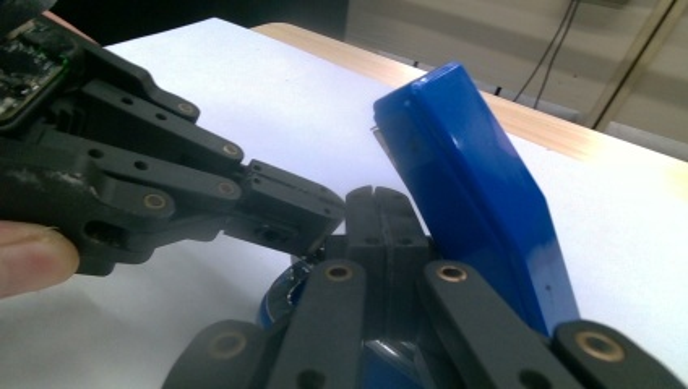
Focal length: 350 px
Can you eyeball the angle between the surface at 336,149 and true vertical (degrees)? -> 90
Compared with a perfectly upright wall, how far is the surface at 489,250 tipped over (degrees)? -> 14
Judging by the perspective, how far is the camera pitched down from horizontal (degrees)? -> 43
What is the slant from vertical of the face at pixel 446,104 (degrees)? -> 50
